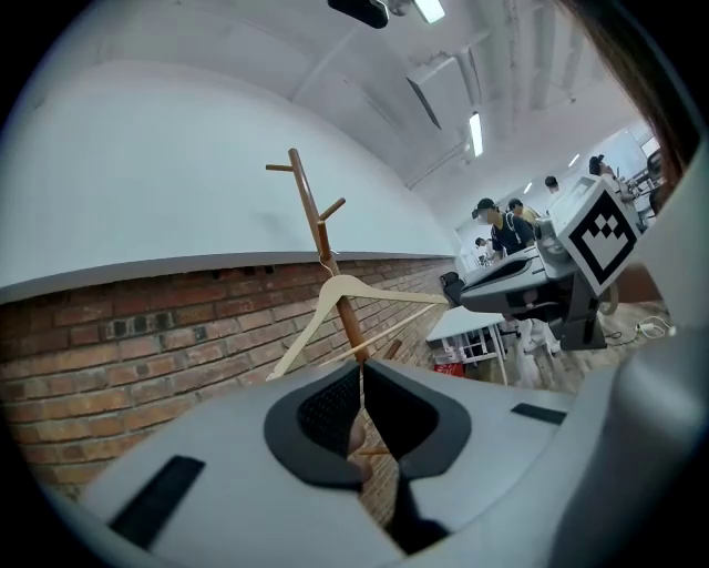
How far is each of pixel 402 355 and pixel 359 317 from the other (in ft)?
1.291

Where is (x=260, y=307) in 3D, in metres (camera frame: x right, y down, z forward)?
(-0.325, 0.087, 0.526)

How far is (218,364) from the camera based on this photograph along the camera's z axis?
369 millimetres

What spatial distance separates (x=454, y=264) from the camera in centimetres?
399.2

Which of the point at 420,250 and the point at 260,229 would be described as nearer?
the point at 260,229

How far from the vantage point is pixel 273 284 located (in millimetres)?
589

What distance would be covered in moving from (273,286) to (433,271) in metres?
2.144

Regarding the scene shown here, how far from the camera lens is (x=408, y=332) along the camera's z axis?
109.9 centimetres

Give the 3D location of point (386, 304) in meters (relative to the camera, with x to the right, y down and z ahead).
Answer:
(0.194, 0.141, 1.052)

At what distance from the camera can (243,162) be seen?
0.506m

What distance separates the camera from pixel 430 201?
378.8 cm

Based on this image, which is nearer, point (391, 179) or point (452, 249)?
point (391, 179)

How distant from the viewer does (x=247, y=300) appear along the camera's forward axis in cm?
50.3

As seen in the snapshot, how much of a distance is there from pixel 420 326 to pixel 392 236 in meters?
0.734

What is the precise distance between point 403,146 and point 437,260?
197.3 cm

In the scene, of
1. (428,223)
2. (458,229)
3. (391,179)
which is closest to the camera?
(391,179)

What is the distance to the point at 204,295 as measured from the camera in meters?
0.408

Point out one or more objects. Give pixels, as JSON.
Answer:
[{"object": "hanger", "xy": [334, 292]}]
